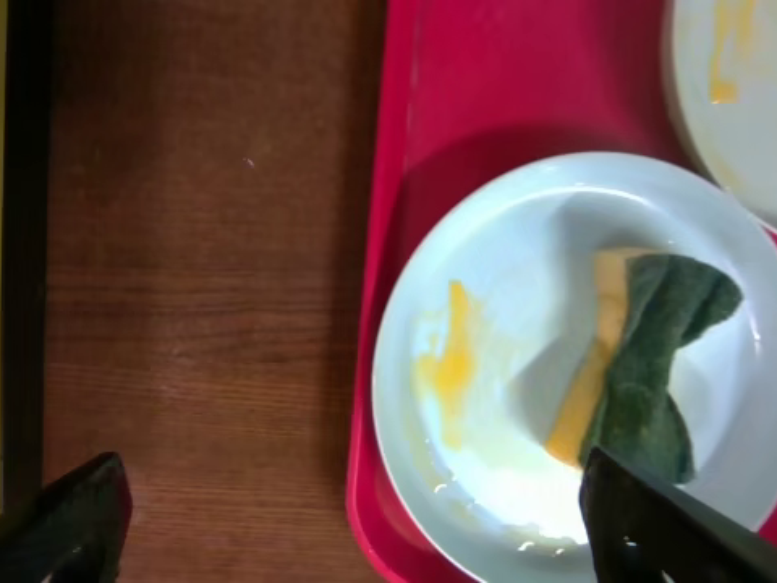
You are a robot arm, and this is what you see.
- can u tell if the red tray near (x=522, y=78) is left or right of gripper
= right
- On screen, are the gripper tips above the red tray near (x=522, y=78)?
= no
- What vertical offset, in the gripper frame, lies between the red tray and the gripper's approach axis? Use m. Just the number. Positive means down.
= -0.056
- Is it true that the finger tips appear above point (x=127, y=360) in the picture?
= no
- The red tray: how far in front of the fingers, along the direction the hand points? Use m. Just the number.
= 0.175
